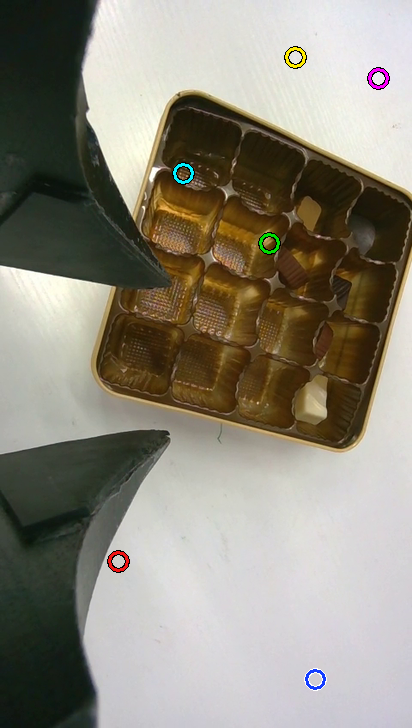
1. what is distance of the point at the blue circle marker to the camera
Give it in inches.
About 12.2 inches
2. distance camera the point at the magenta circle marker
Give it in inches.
About 11.8 inches
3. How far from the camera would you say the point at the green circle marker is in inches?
About 9.8 inches
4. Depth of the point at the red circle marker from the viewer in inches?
About 10.5 inches
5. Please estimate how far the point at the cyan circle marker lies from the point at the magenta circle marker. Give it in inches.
About 7.6 inches
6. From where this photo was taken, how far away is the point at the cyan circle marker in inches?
About 9.9 inches
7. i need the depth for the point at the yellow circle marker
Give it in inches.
About 11.1 inches
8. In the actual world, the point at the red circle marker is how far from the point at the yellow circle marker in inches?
About 15.7 inches
